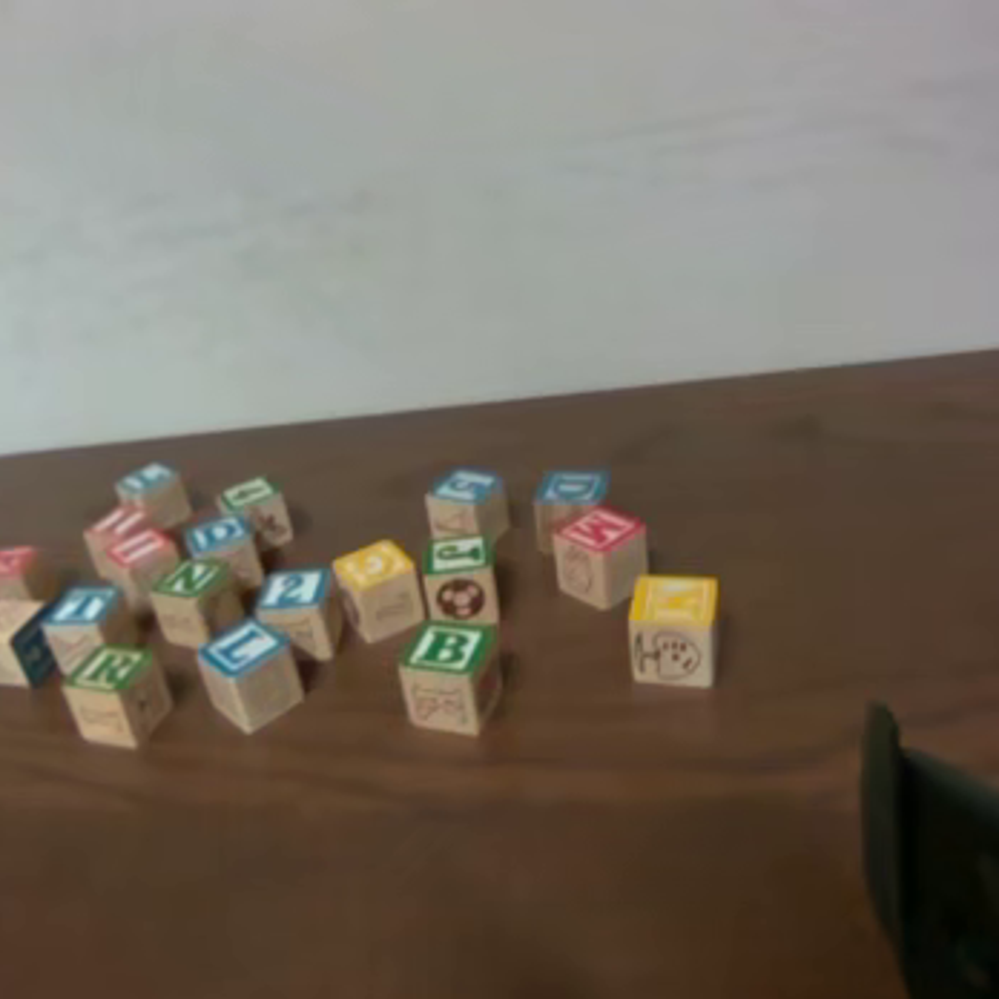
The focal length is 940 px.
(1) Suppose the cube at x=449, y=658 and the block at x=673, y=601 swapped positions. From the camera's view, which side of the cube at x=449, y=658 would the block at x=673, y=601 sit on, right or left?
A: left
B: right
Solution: A
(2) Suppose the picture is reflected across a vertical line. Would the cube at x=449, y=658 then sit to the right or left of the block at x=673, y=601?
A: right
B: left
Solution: A
